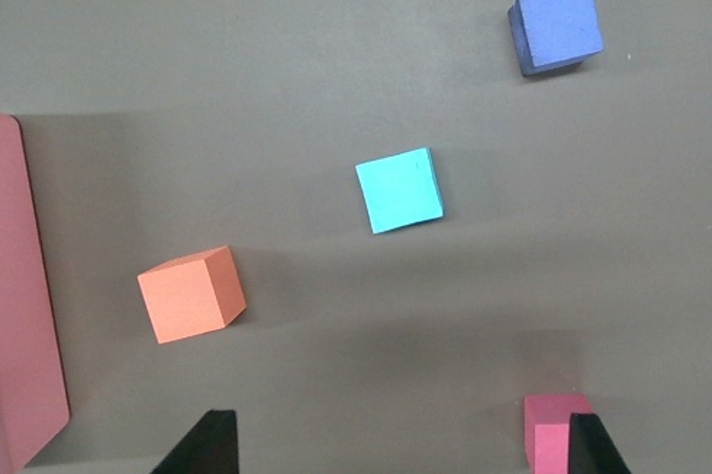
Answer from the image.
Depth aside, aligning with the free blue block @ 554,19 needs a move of 10 centimetres right and 19 centimetres up.
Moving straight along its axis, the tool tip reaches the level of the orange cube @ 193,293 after 31 centimetres.
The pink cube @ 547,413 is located 39 centimetres from the end effector's fingertips.
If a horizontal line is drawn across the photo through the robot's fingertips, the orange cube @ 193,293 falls above it.
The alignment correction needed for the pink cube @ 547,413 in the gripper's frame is 11 centimetres right and 15 centimetres down.
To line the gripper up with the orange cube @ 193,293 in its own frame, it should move 20 centimetres left and 3 centimetres down.
